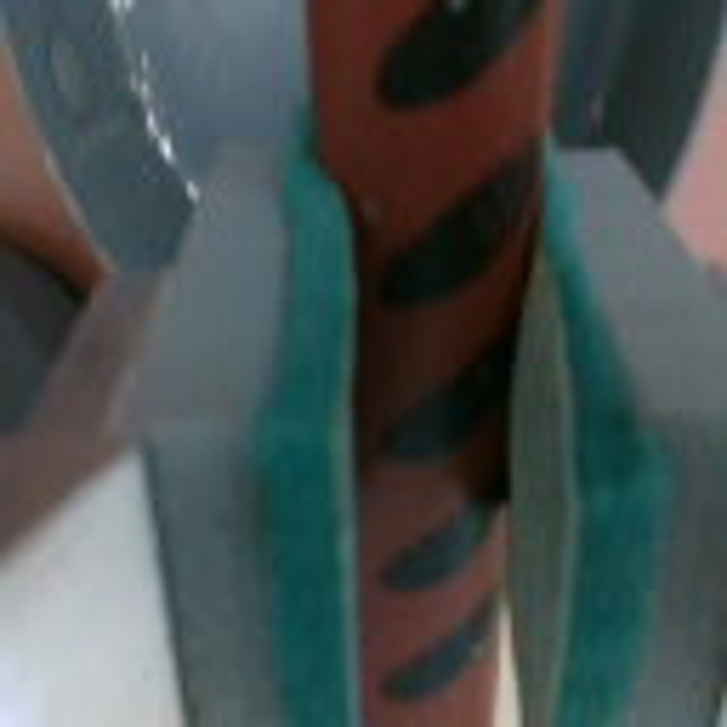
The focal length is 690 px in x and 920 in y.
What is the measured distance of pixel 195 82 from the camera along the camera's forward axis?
178 mm

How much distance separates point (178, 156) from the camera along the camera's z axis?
18.2cm

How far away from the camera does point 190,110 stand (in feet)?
0.588

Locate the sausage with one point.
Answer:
(428,343)
